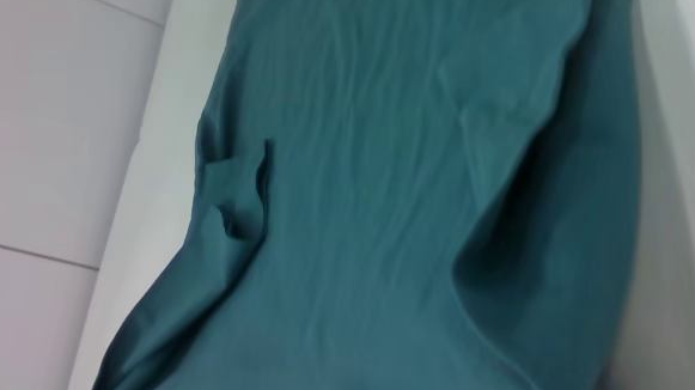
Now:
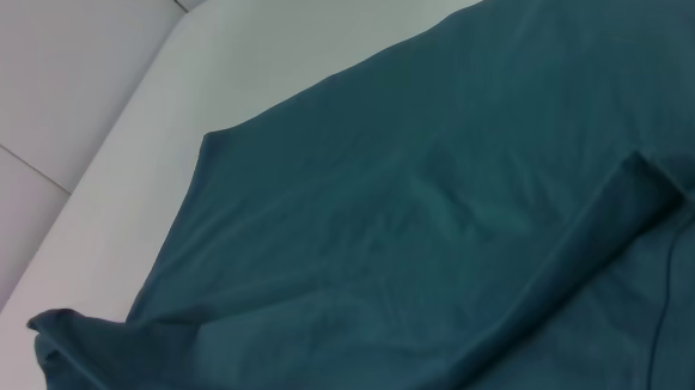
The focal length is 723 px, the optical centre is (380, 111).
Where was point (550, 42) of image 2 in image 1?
out of view
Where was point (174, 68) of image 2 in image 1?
out of view
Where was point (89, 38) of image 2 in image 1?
out of view
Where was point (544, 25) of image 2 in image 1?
out of view
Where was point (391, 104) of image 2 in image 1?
out of view
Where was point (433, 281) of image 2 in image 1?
out of view
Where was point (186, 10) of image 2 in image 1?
out of view
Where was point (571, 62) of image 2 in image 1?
out of view
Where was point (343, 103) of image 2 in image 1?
out of view
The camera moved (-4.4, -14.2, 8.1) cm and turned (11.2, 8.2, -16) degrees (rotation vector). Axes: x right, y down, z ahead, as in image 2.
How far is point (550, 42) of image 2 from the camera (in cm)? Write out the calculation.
Same point in image 1: out of view, so can't triangulate
Estimated depth ~ 48.6 cm
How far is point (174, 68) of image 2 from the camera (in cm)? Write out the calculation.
Same point in image 1: out of view, so can't triangulate
Estimated depth ~ 107.3 cm
